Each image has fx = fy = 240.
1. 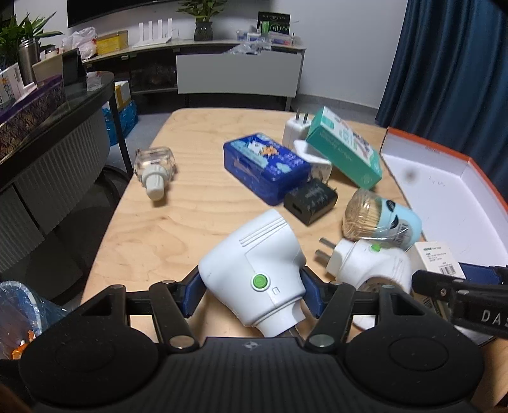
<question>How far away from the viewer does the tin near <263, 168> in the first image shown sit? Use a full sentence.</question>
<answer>The depth of the tin near <263, 168> in the first image shown is 7.8 in.</answer>
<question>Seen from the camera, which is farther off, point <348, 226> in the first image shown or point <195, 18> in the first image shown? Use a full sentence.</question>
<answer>When point <348, 226> in the first image shown and point <195, 18> in the first image shown are compared by camera distance, the farther is point <195, 18> in the first image shown.</answer>
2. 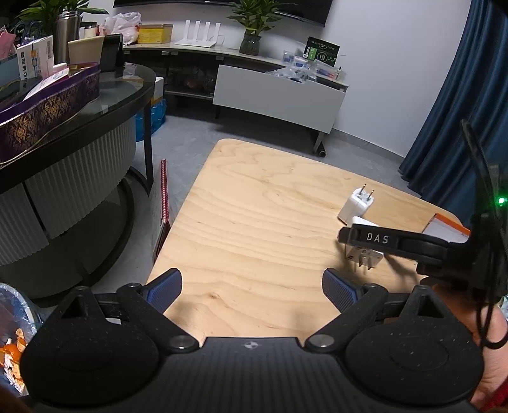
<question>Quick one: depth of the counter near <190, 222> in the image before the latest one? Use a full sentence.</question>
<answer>The distance from the camera to the counter near <190, 222> in the image before the latest one is 7.3 in.</answer>
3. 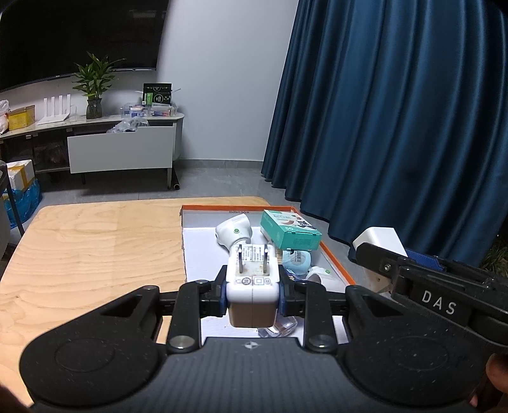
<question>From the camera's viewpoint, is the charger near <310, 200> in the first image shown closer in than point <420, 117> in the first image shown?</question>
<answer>Yes</answer>
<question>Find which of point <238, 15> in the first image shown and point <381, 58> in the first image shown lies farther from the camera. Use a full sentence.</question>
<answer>Comparing how far point <238, 15> in the first image shown and point <381, 58> in the first image shown are from the camera, the farther is point <381, 58> in the first image shown.</answer>
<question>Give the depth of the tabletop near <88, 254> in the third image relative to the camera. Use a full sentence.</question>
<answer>Measured from the camera, the tabletop near <88, 254> in the third image is 10.6 in away.</answer>
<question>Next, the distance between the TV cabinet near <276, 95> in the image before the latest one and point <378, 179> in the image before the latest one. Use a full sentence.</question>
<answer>As the crow flies, the TV cabinet near <276, 95> in the image before the latest one to point <378, 179> in the image before the latest one is 28.2 in.</answer>
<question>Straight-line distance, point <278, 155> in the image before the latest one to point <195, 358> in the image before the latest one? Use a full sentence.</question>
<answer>The estimated distance from point <195, 358> in the image before the latest one to point <278, 155> in the image before the latest one is 12.9 in.</answer>
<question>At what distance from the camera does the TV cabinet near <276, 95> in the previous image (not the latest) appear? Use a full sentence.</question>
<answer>The distance between the lens and the TV cabinet near <276, 95> in the previous image (not the latest) is 33.7 in.</answer>
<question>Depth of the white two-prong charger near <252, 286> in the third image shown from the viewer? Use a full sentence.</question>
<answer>The estimated depth of the white two-prong charger near <252, 286> in the third image shown from the camera is 4.1 in.</answer>
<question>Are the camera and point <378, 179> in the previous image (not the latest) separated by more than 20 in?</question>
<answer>Yes</answer>
